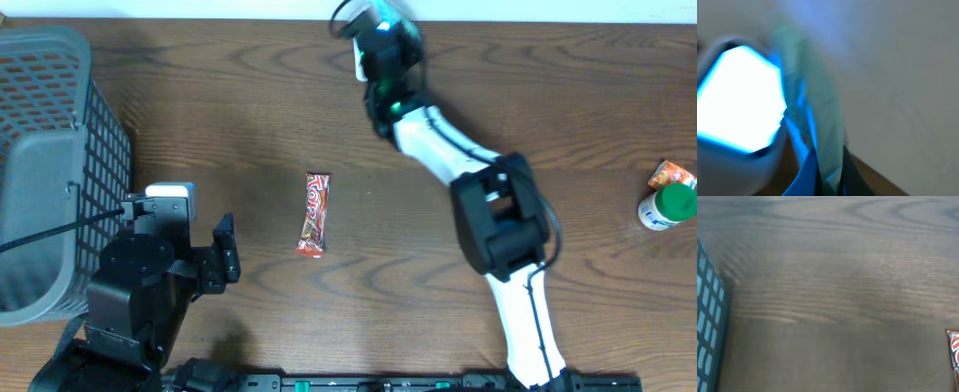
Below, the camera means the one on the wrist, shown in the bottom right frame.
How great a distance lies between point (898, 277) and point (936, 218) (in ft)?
0.54

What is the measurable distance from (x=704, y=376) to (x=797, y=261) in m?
0.24

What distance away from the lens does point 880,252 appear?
0.53 m

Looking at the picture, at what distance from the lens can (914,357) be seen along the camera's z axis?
414 mm

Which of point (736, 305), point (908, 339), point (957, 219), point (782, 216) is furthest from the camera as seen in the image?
point (782, 216)

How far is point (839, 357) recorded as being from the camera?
433 millimetres

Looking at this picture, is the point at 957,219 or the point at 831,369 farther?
the point at 957,219

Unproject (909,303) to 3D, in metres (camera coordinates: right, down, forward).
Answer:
(0.131, 0.014, 0.465)

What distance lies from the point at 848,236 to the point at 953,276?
0.668 feet

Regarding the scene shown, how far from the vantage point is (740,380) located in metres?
0.44

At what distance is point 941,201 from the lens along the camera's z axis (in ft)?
1.92

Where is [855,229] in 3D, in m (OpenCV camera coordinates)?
(0.054, -0.122, 0.570)

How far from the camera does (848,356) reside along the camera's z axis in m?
0.43

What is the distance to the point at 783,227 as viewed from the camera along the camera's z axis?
0.59 meters

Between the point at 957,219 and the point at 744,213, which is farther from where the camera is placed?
the point at 744,213

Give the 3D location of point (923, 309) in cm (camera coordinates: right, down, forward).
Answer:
(15.1, 2.4, 45.5)

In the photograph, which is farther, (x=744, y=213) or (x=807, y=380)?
(x=744, y=213)

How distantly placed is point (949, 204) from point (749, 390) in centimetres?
49.4

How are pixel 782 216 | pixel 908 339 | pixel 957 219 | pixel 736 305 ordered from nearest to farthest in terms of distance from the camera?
pixel 908 339 < pixel 736 305 < pixel 957 219 < pixel 782 216

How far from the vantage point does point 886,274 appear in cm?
50.2

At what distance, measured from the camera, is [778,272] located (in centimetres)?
53.7

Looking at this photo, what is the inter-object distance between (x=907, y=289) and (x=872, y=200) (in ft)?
0.74

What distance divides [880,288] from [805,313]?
12.7cm
